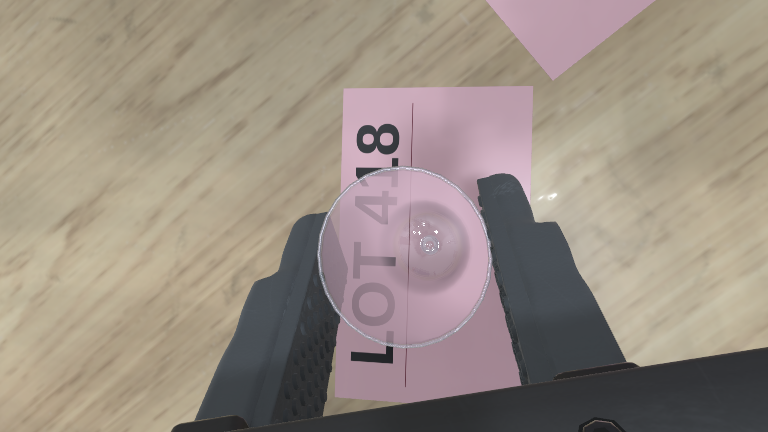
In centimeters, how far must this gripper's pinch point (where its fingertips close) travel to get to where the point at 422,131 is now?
7.8

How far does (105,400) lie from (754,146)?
0.928 ft

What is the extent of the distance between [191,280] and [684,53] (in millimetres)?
217

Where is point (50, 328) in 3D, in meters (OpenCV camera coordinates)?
(-0.150, 0.051, 0.247)

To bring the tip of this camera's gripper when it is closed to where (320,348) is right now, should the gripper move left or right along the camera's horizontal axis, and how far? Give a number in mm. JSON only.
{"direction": "left", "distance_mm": 21}

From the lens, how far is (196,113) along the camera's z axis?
0.237 m

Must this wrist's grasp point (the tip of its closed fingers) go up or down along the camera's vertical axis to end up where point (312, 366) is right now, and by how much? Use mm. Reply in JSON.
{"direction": "down", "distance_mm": 27}

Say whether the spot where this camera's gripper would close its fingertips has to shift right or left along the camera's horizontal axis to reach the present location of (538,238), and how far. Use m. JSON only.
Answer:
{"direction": "right", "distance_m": 0.024}

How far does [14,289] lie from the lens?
0.250 metres

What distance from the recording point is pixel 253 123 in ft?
0.764

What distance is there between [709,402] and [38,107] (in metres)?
0.281

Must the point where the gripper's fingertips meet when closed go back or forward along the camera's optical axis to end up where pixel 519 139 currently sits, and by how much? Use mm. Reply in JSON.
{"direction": "forward", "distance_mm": 62}

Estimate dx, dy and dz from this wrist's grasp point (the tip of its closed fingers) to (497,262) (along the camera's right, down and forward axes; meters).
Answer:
(0.017, 0.007, -0.038)

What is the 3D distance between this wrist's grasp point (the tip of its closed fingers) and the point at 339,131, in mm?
87

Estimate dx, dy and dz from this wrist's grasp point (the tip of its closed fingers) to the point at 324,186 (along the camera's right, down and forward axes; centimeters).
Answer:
(-3.2, -1.5, 7.5)

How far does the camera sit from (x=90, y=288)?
9.61 inches

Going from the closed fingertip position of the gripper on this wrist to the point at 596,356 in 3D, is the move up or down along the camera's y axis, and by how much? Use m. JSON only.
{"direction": "down", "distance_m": 0.018}

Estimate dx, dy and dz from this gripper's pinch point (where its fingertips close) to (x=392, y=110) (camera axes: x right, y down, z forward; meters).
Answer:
(-0.004, -0.046, 0.070)

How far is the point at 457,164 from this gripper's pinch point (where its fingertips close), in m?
0.073

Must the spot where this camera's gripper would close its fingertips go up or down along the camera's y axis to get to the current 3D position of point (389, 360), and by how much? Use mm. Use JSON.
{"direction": "down", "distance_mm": 56}
